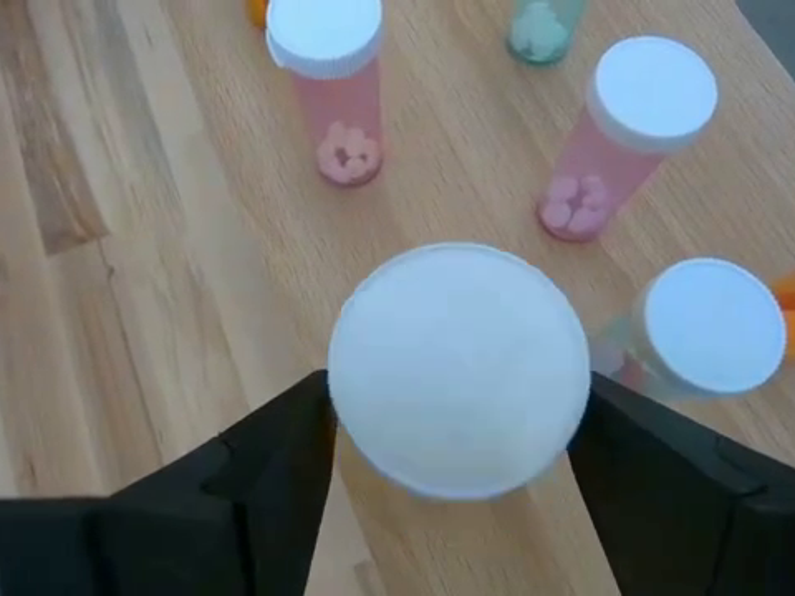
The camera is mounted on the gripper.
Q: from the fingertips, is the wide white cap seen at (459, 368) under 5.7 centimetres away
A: yes
